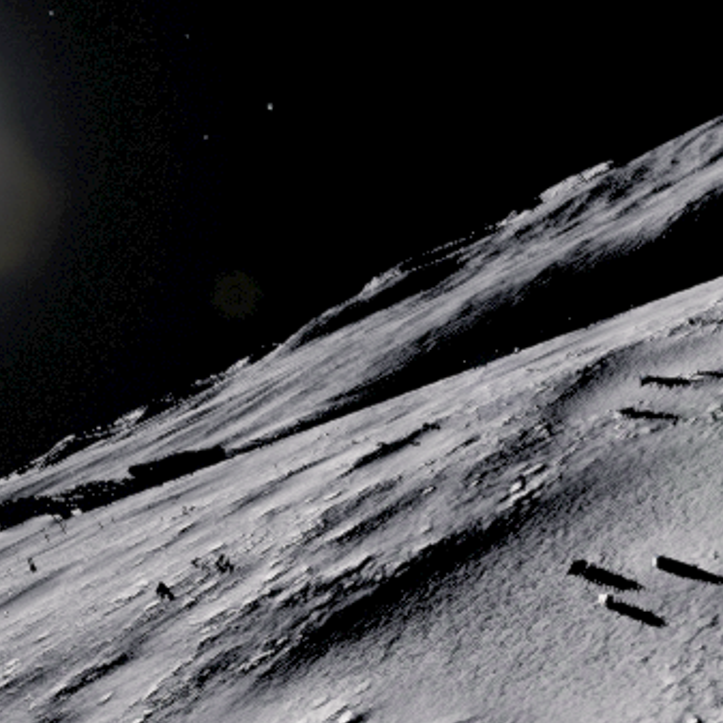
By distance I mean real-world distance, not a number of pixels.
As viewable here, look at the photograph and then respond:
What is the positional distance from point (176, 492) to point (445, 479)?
5.48 m

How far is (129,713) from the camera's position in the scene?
197 centimetres

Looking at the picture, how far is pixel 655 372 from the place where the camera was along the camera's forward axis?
289cm

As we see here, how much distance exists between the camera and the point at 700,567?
53.8 inches

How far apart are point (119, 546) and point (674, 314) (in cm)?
410

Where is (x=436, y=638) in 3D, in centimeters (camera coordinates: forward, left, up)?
(157, -17, -62)

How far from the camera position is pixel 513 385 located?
4241mm

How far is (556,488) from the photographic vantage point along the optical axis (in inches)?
83.8

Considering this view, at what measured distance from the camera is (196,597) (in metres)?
2.79

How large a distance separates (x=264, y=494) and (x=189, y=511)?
1.30 metres

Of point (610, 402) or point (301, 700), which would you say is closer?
point (301, 700)

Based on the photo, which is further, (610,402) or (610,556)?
(610,402)

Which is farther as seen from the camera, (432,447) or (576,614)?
(432,447)

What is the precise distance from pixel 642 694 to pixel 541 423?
6.13 feet

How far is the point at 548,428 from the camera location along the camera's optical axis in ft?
9.25

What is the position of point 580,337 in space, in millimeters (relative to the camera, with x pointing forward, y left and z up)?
(6148, -1944, 211)

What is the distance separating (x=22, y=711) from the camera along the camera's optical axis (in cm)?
241

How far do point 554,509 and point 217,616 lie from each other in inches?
48.8

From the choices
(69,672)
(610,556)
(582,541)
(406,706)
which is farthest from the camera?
(69,672)

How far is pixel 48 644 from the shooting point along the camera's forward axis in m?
3.14

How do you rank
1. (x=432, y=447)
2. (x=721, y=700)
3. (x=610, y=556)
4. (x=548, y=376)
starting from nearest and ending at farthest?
1. (x=721, y=700)
2. (x=610, y=556)
3. (x=432, y=447)
4. (x=548, y=376)

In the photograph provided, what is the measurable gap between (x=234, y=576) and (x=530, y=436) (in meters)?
1.33

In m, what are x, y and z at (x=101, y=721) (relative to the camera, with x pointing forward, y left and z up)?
(2.00, 0.75, -1.03)
